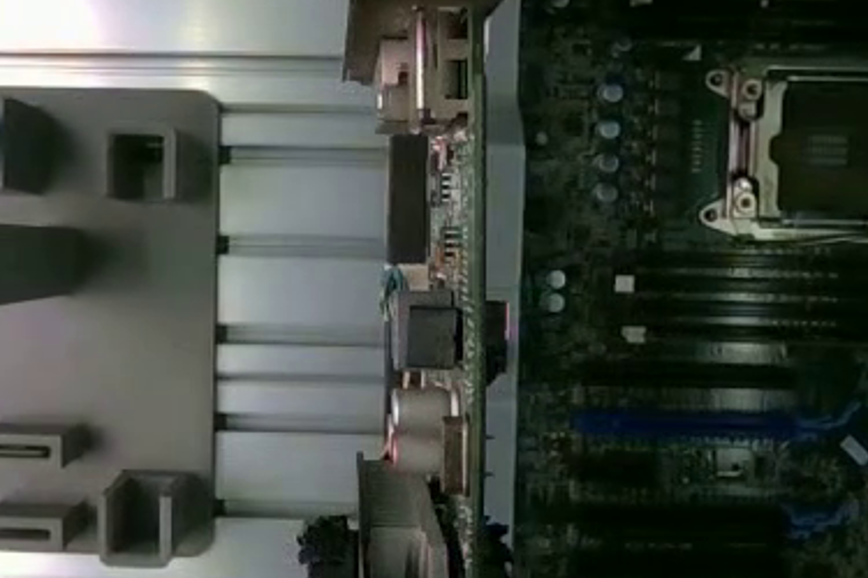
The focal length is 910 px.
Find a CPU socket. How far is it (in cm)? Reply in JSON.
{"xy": [827, 135], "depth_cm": 37.3}
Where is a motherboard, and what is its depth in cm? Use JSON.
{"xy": [811, 255], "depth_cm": 37.7}
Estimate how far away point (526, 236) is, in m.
0.382
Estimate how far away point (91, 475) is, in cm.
40.7
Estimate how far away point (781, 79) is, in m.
0.370
